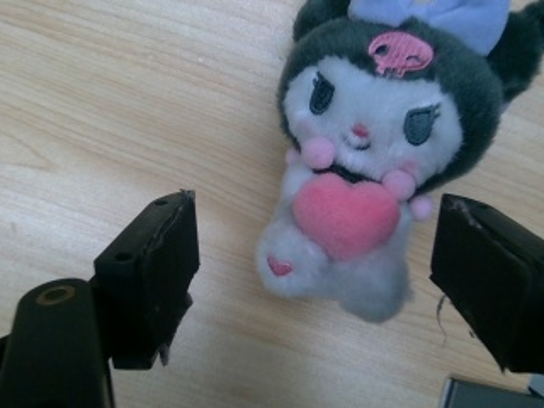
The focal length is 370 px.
1. Find the real distance, not the image one, between pixel (106,294) and the plush toy located at (376,153). Measure in cm. Number only.
8.4
2. How do pixel (147,104) and the plush toy located at (376,153) compare, which is closer to the camera?
plush toy located at (376,153)
3. Tell me which of pixel (252,106) and pixel (106,294) sits nearer to the lens.
pixel (106,294)
4. How far into the scene is pixel (237,232), counting from the camera in cm? Number only.
15.8
5. what is distance of pixel (218,189) to the camera
Measure in cm. Number only.
15.6
6. Could you estimate how far pixel (89,158) is from the camera in cm? Number only.
15.4
7. What's the camera depth reading for pixel (357,373) in cm? Number only.
16.3
8. Give an estimate of the distance between pixel (89,158) and pixel (218,189). Measure in cm. Number only.
5.4
